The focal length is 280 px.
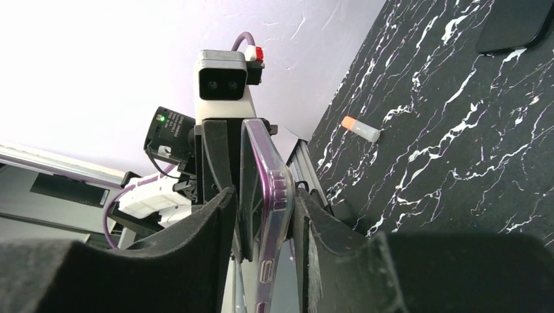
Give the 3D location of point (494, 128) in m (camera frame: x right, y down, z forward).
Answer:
(0.233, -0.033, 0.301)

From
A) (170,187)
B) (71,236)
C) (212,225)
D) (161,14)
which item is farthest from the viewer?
(71,236)

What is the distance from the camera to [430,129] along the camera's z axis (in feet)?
1.261

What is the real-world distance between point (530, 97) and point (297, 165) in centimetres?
56.4

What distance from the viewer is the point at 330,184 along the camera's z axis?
59.2cm

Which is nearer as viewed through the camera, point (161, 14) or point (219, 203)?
point (219, 203)

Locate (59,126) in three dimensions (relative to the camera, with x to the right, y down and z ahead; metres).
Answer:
(-0.556, -0.083, 0.716)

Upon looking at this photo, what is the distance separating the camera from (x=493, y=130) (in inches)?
11.85

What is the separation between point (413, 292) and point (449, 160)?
367 mm

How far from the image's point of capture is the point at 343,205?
1.704 ft

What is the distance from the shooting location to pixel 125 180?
54.1 cm

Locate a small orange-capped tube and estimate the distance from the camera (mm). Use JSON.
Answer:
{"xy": [360, 128], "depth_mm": 523}

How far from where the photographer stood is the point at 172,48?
0.650 metres

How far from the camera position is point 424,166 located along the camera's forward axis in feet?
1.220

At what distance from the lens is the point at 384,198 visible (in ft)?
1.394

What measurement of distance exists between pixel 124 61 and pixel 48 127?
10.99 inches

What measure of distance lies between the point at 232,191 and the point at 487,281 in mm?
116

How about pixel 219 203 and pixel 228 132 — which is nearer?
pixel 219 203
